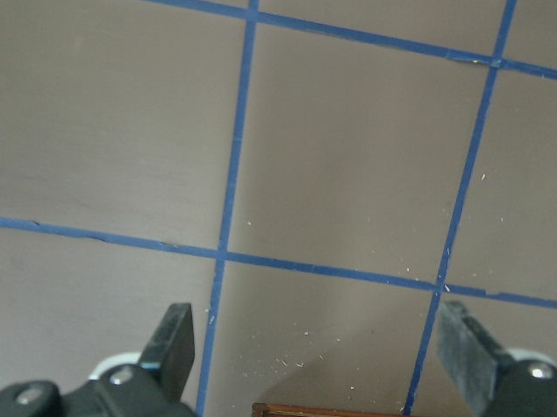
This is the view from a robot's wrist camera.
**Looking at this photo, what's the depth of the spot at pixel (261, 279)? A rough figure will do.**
438 mm.

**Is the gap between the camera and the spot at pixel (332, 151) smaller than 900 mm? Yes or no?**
Yes.

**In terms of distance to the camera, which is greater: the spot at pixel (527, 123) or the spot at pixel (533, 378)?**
The spot at pixel (527, 123).

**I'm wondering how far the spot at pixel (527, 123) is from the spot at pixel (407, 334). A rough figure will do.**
256 mm.

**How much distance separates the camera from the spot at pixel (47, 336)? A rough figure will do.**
444 mm.

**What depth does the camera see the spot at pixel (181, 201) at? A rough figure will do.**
420 mm.

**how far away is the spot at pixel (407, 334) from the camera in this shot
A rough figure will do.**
455 mm.

